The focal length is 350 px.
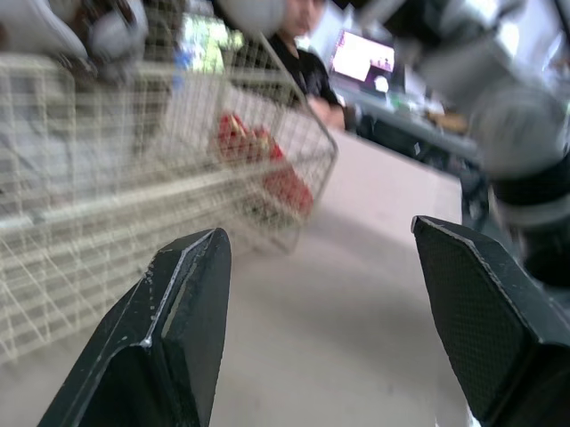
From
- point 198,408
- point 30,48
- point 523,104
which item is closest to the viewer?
point 198,408

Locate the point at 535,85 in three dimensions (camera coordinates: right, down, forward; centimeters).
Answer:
(15.2, -8.0, 21.6)

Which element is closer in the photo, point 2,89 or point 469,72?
point 2,89

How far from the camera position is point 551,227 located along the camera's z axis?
254 mm

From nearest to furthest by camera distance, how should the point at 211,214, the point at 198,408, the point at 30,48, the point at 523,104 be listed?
the point at 198,408 → the point at 30,48 → the point at 523,104 → the point at 211,214

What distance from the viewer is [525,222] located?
0.261 metres

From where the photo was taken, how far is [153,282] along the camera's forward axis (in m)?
0.066

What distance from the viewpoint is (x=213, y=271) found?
7.8cm

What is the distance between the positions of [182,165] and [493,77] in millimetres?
290

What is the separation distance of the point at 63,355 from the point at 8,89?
0.439 ft

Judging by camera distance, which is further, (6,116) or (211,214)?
(211,214)

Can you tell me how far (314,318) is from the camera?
10.24 inches

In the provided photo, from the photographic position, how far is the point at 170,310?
0.061 meters

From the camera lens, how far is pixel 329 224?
383 mm

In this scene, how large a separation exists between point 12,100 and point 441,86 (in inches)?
9.68

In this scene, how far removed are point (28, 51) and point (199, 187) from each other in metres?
0.099

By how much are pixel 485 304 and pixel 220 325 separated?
2.21 inches

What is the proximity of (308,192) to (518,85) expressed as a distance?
19.8 centimetres

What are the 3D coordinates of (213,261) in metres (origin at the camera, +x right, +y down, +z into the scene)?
(-0.017, 0.010, 0.078)

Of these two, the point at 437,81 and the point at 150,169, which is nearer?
the point at 437,81

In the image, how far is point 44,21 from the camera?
0.148 metres

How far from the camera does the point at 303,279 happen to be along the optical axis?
0.295 meters

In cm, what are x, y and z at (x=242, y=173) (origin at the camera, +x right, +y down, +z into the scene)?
(-3.2, -2.9, 24.3)
